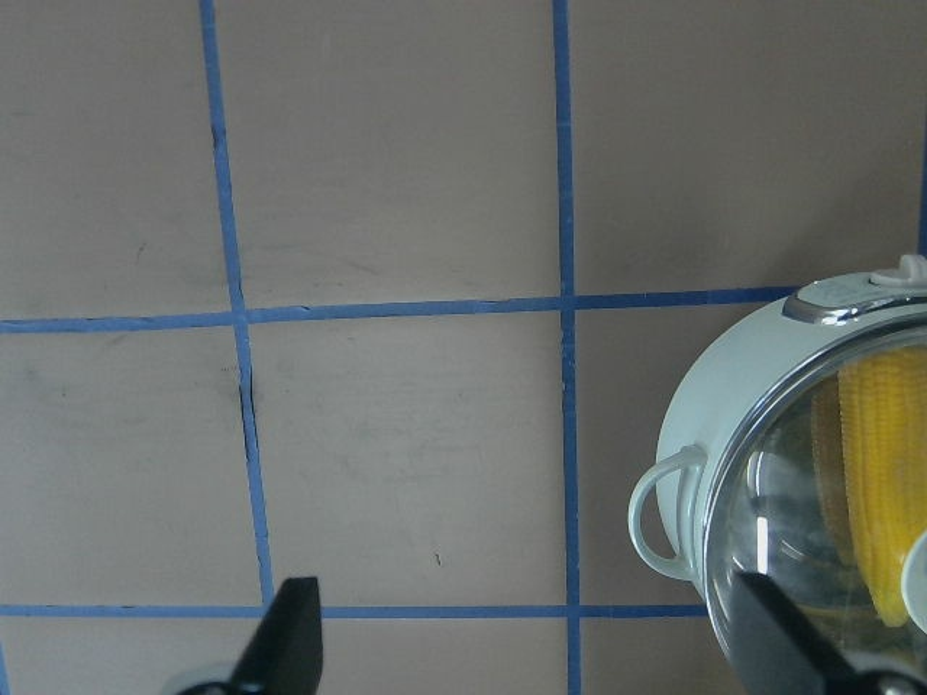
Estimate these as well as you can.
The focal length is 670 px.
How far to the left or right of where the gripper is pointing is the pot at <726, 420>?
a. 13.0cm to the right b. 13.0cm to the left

a.

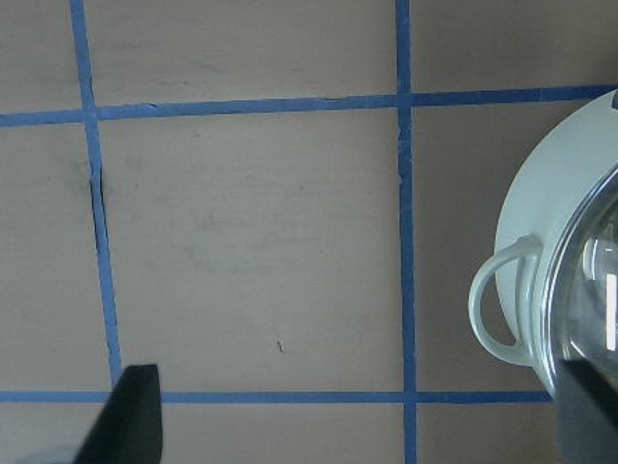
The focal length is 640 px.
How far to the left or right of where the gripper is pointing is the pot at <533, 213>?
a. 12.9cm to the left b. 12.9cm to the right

b.

